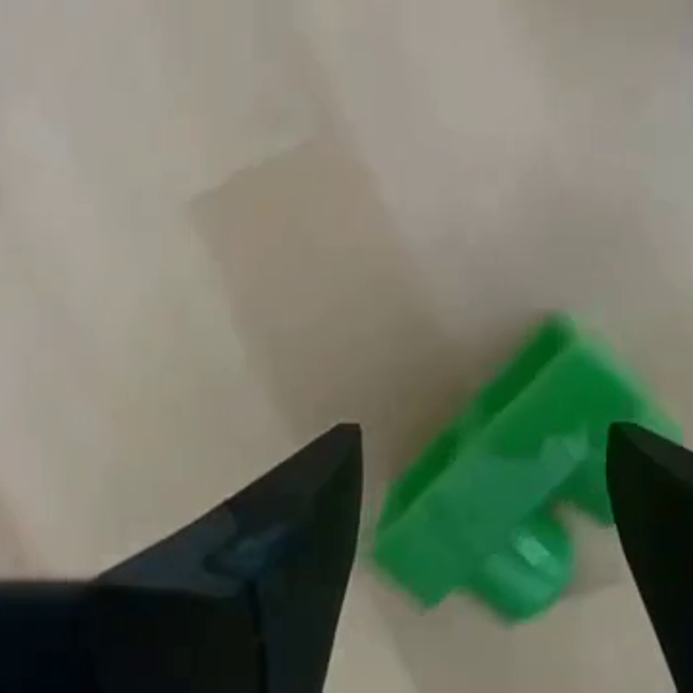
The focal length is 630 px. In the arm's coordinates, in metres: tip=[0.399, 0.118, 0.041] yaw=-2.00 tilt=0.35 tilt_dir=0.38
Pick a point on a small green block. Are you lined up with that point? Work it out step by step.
Small green block: at (520, 489)
Spot straight below the gripper: (504, 436)
Offset right in the picture: about 0.003 m
Offset up in the picture: about -0.011 m
Picture right, in the arm's axes = (cos(yaw), sin(yaw)) = (cos(-2.00), sin(-2.00)) = (-0.416, -0.909)
Picture up, in the arm's axes = (-sin(yaw), cos(yaw)) = (0.909, -0.416)
Move = offset right * picture right + offset up * picture up = 0.003 * (-0.416, -0.909) + (-0.011) * (0.909, -0.416) = (-0.011, 0.002) m
Target = tip + move = (0.399, 0.118) + (-0.011, 0.002) = (0.388, 0.120) m
Length of the move = sqrt((-0.011)^2 + 0.002^2) = 0.011 m
Lined up (within 0.02 m)? 0.011 < 0.02, so yes
